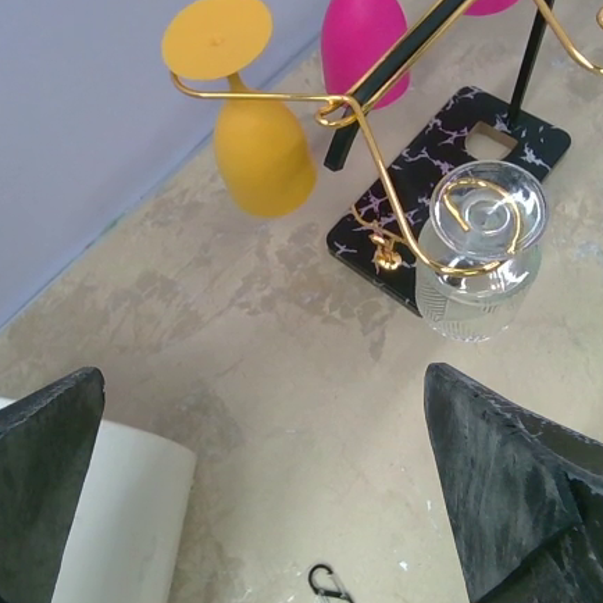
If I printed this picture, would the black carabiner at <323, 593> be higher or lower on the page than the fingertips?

lower

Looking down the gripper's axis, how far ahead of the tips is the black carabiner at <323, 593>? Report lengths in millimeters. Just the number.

33

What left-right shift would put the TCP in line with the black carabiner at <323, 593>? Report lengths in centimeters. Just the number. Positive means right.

3.5

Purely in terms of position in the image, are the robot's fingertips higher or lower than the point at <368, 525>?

higher

